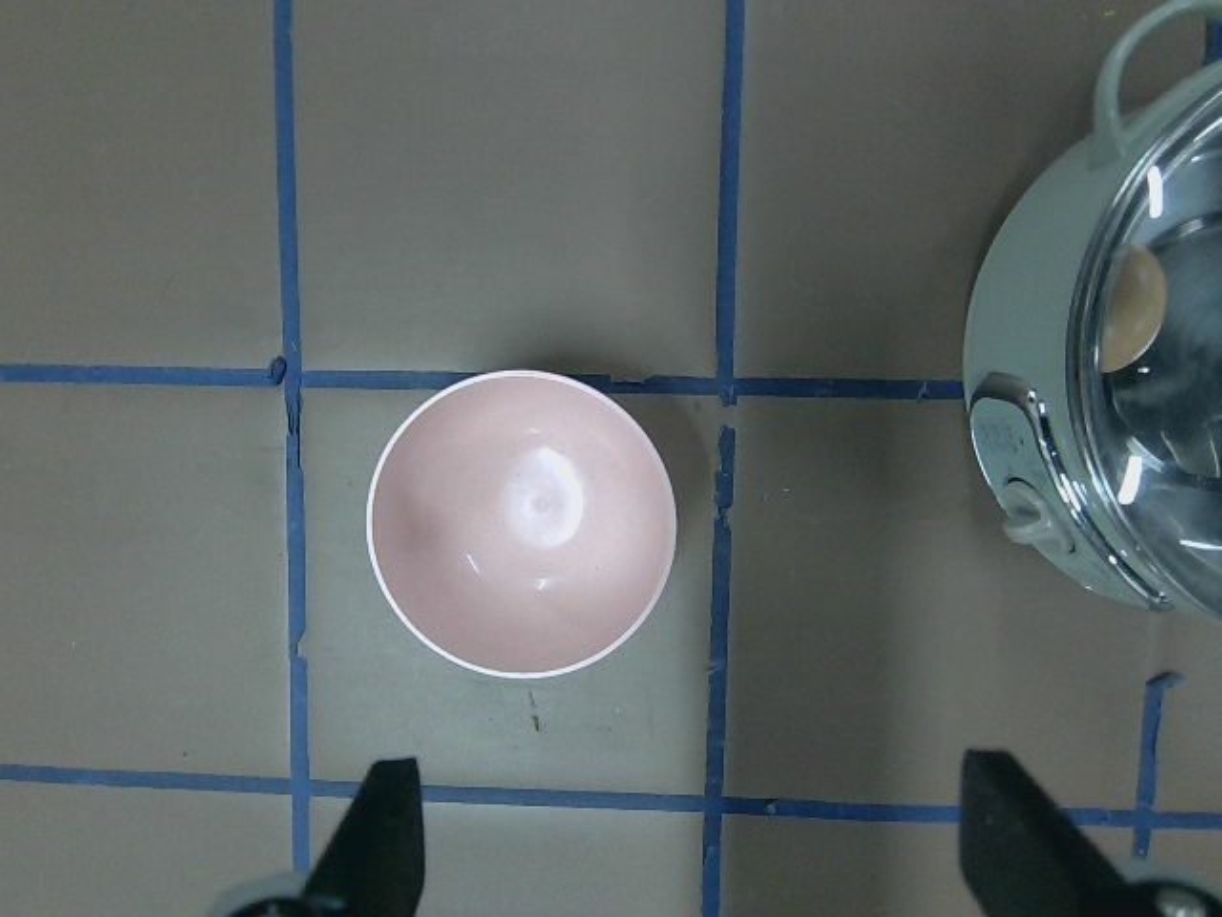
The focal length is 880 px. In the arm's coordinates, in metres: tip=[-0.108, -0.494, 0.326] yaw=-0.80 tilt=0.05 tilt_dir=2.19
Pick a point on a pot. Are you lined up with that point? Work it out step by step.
Pot: pixel (1093, 344)
Spot straight below the gripper: (672, 532)
Gap right in the image: about 0.164 m
Gap up in the image: about 0.083 m
Image right, in the arm's axes = (cos(yaw), sin(yaw)) = (cos(-0.80), sin(-0.80)) = (0.697, -0.717)
Image up, in the arm's axes = (-sin(yaw), cos(yaw)) = (0.717, 0.697)
Move = gap right * image right + gap up * image up = 0.164 * (0.697, -0.717) + 0.083 * (0.717, 0.697) = (0.174, -0.060) m
Goal = tip + move = (-0.108, -0.494) + (0.174, -0.060) = (0.066, -0.554) m
Distance to move = sqrt(0.174^2 + (-0.060)^2) = 0.184 m
Lined up (within 0.02 m)? 0.184 >= 0.02, so no
